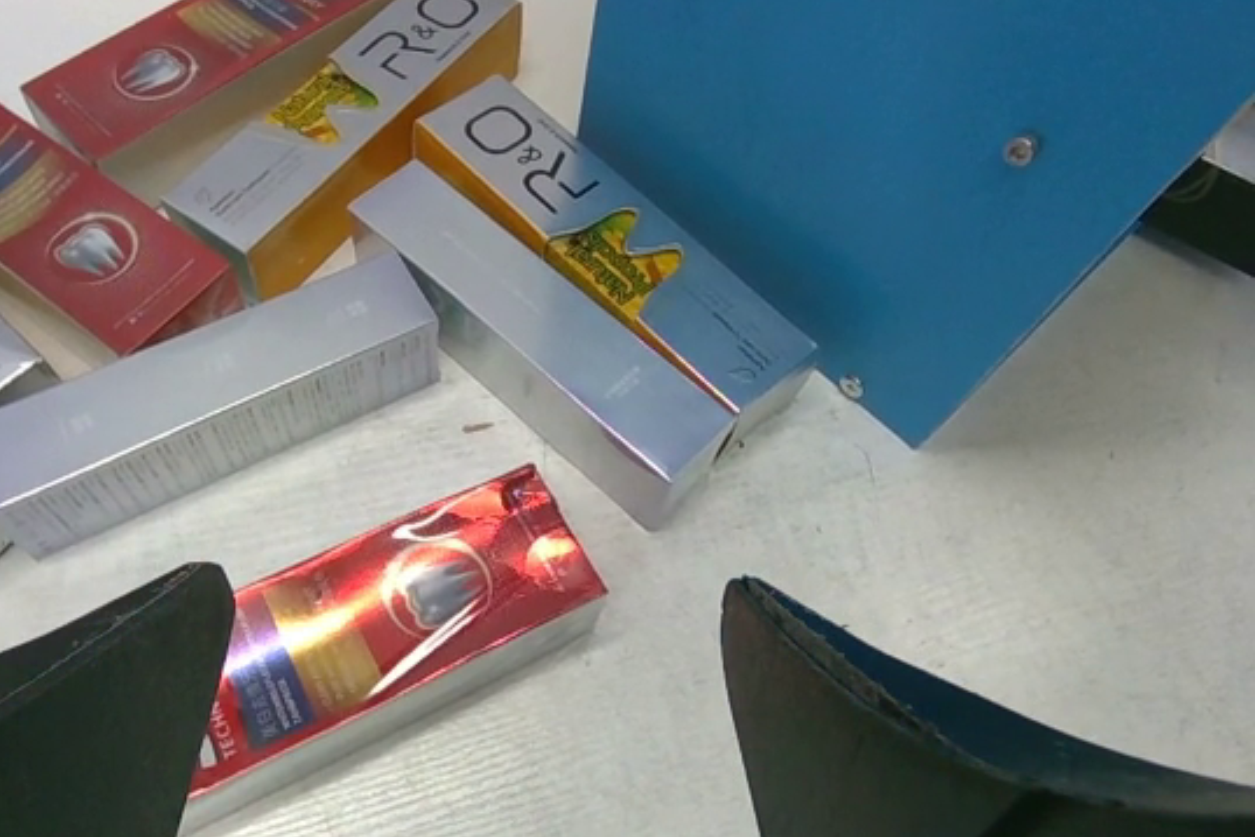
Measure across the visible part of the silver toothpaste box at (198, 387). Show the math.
Actual size: about 5.2 cm
Endpoints: (179, 339), (232, 471)
Apparent size = sqrt((232 - 179)^2 + (471 - 339)^2) = 142 px
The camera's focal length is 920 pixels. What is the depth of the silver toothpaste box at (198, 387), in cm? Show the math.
Depth = focal length * actual size / apparent size = 920 * 5.2 / 142 = 33.7 cm
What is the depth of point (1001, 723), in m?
0.087
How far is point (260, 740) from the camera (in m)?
0.272
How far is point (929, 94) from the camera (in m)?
0.269
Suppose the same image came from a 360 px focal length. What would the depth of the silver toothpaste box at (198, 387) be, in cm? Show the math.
Depth = focal length * actual size / apparent size = 360 * 5.2 / 142 = 13.2 cm
